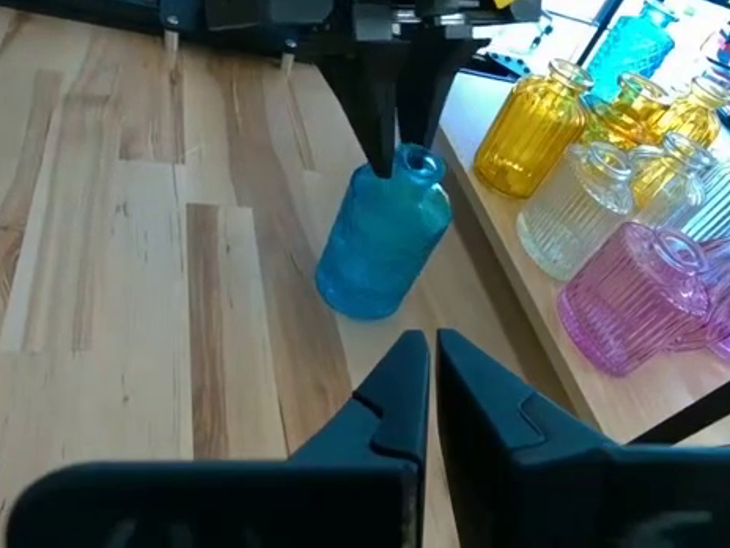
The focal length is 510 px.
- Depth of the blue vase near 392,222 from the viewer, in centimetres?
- Looks like 27.2 cm.
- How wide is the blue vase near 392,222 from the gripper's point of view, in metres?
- Best guess: 0.056 m.
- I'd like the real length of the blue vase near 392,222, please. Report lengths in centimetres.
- Around 11.0 cm, longest side.
